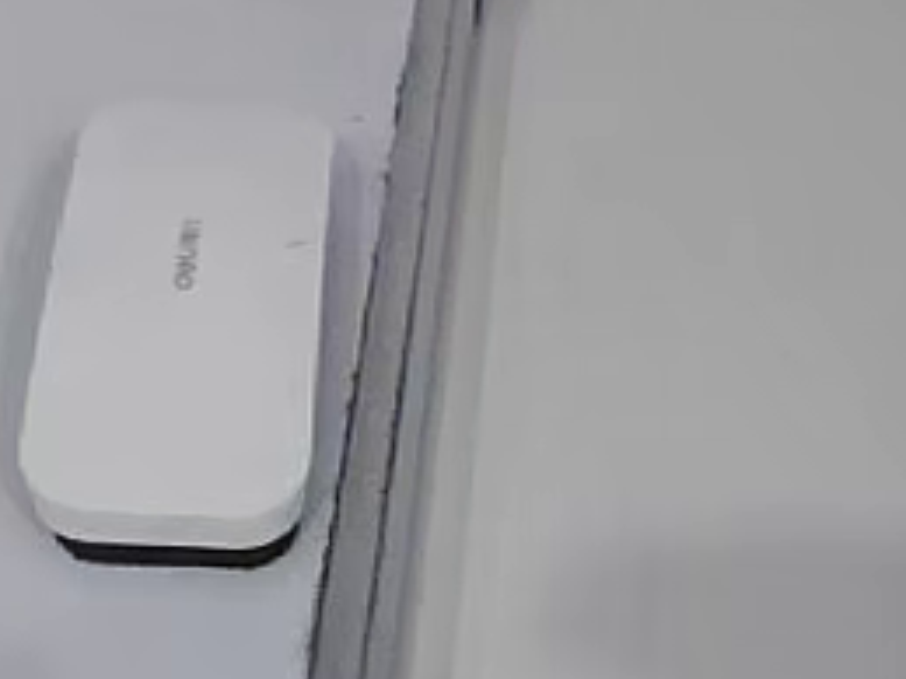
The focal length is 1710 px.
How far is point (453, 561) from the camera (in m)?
0.384
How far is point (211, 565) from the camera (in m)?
0.375
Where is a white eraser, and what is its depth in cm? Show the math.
Location: (180, 351)
Opposite edges: (44, 323), (319, 344)
Span in pixels = sqrt((319 - 44)**2 + (344 - 323)**2) = 276 px
Actual span ~ 6.1 cm
Distance from the camera = focal length * actual span / span in pixels = 1710 * 6.1 / 276 = 37.8 cm
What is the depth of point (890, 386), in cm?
41.1
